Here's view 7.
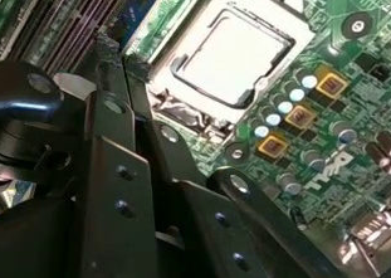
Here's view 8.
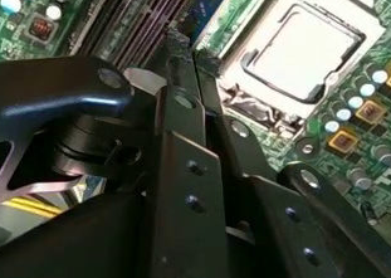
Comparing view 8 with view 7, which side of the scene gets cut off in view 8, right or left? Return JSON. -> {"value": "right"}
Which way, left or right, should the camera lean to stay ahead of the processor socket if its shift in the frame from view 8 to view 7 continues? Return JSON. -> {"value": "left"}
